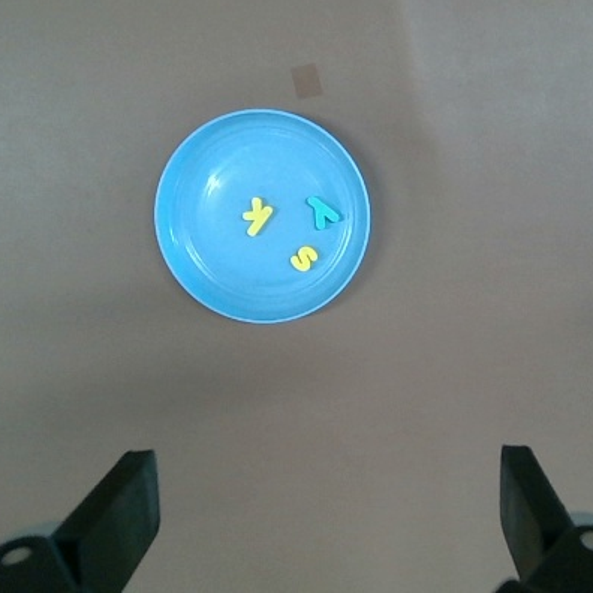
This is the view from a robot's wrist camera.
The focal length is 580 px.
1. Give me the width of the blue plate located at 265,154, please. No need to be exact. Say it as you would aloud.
One hundred ninety-six millimetres.
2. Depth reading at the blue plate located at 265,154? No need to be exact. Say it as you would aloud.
Five hundred forty-three millimetres.
